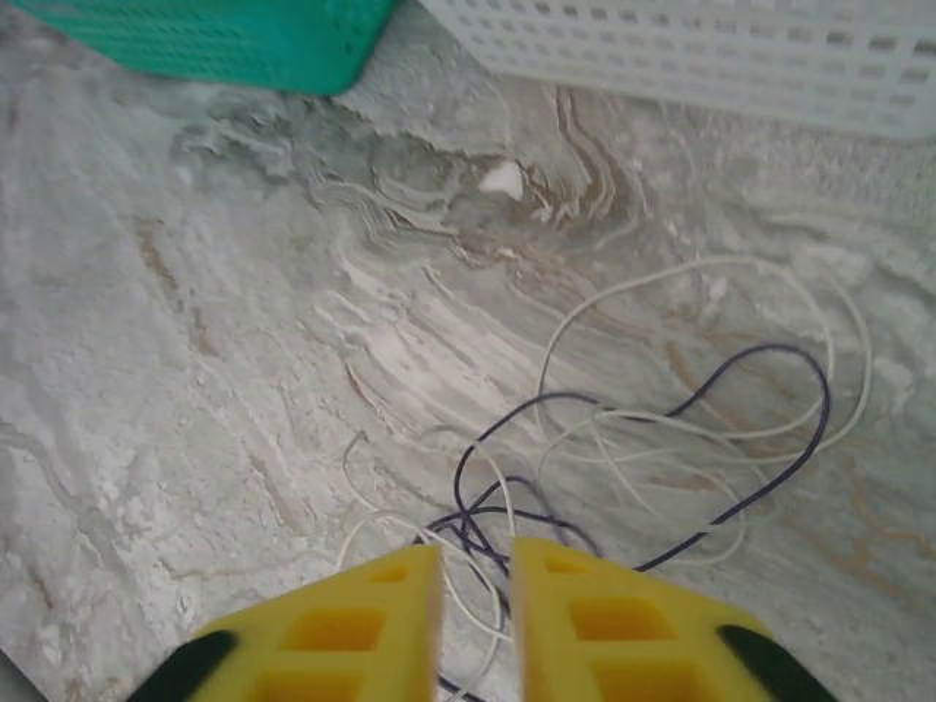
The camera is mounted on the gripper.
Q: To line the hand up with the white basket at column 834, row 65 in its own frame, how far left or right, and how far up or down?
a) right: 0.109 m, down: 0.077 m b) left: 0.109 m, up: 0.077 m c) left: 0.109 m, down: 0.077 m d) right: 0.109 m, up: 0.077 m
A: d) right: 0.109 m, up: 0.077 m
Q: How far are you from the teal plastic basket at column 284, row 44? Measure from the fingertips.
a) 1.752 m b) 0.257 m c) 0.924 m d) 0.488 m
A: b) 0.257 m
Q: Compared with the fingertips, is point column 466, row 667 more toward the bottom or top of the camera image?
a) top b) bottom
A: b) bottom
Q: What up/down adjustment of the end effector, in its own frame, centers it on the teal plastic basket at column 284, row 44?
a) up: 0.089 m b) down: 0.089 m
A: a) up: 0.089 m
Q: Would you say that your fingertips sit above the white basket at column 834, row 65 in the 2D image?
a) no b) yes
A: a) no
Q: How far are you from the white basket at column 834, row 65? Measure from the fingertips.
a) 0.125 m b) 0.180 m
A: b) 0.180 m
